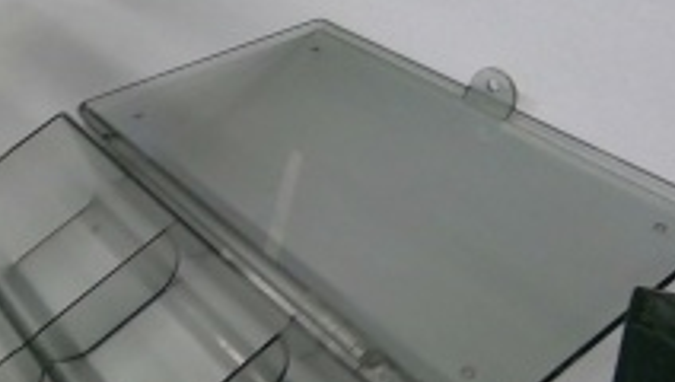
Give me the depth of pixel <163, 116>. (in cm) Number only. 30.4
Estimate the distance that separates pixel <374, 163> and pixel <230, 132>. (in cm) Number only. 6.4
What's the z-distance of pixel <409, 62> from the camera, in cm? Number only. 30.2
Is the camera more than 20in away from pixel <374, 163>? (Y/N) N
